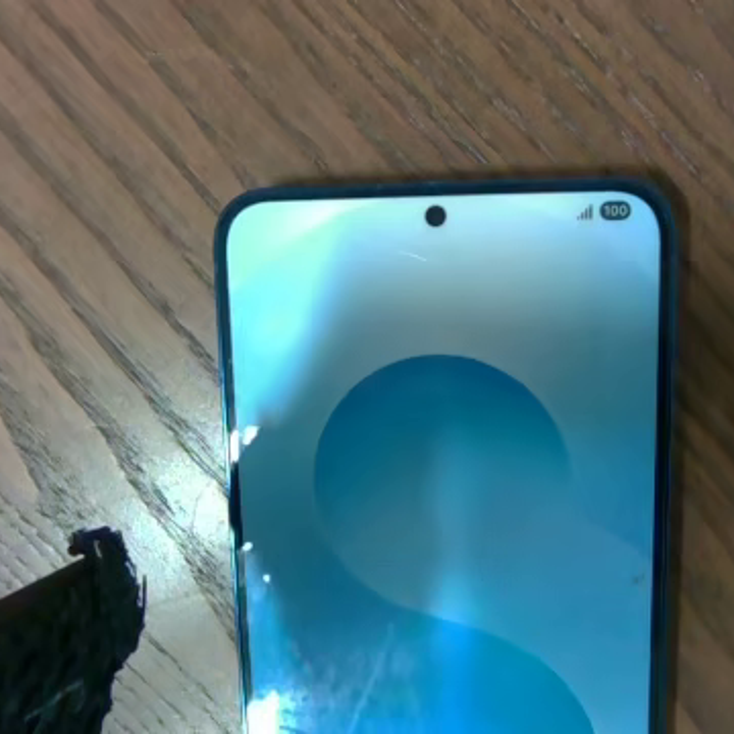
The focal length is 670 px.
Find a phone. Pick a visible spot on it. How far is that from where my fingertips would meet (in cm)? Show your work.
Where the fingertips would meet: at (441, 602), depth ≈ 9.5 cm
Phone: at (449, 308), depth ≈ 11.0 cm
Forward = object depth - fingertip depth = 11.0 - 9.5 = 1.5 cm
Right of the fingertips ≈ 0.1 cm
Down from the fingertips ≈ -4.4 cm
Distance = √(forward² + right² + down²) = √(1.5² + 0.1² + (-4.4)²) = 4.6 cm
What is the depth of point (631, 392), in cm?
11.0
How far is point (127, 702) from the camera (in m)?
0.13
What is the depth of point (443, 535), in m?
0.12
